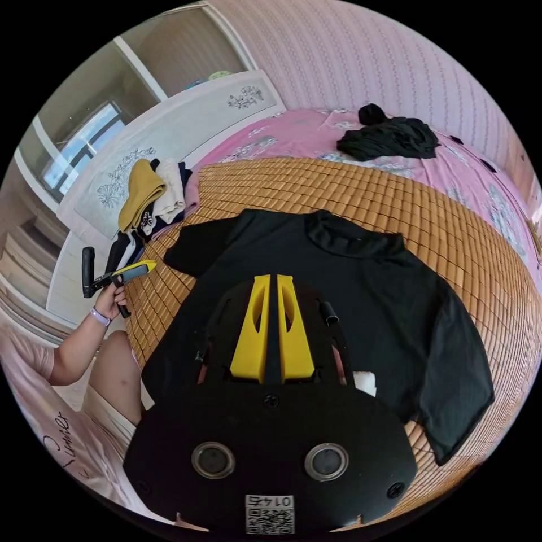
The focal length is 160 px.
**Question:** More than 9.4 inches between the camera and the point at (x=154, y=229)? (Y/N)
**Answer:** Y

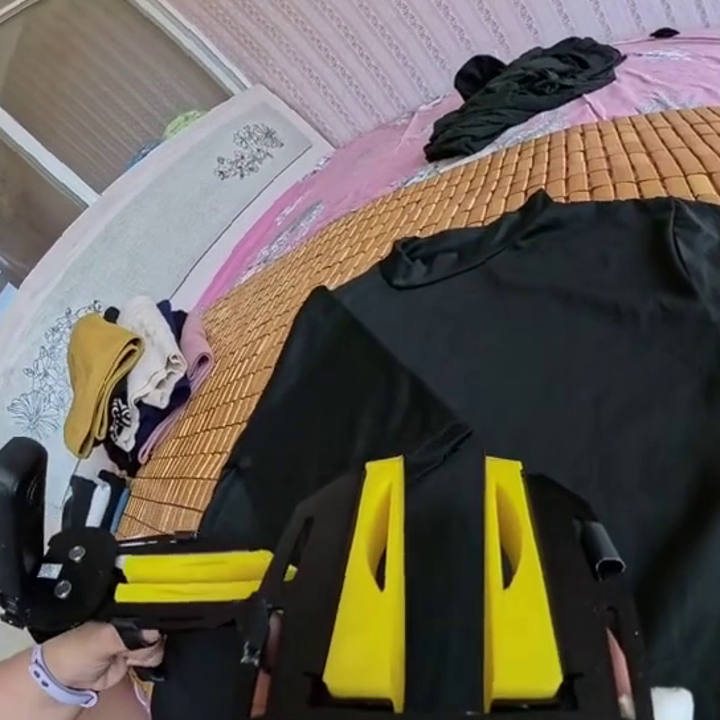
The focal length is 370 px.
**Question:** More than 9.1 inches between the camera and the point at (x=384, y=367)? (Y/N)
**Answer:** Y

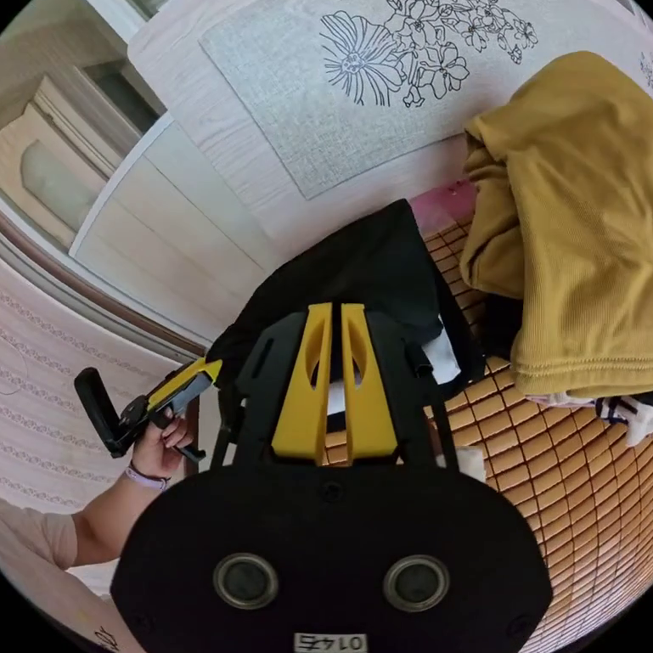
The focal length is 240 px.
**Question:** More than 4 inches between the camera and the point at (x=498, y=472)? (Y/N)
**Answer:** Y

